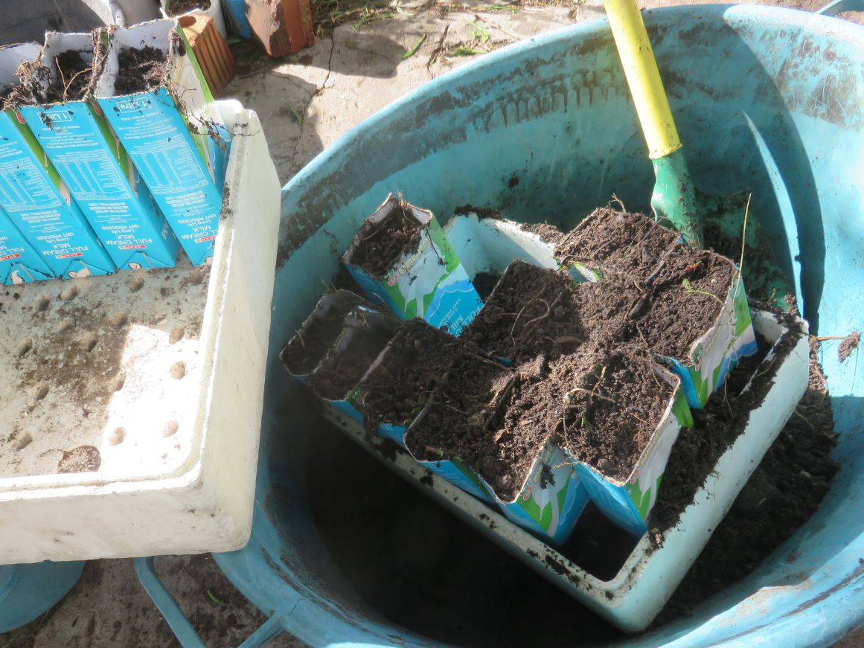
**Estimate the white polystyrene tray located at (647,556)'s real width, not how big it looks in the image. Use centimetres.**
The white polystyrene tray located at (647,556): about 28 centimetres.

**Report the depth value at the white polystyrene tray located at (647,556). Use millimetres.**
It's 616 millimetres away.

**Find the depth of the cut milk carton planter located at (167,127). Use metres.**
The depth is 0.57 metres.

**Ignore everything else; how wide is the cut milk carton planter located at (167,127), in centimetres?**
Maybe 8 centimetres.

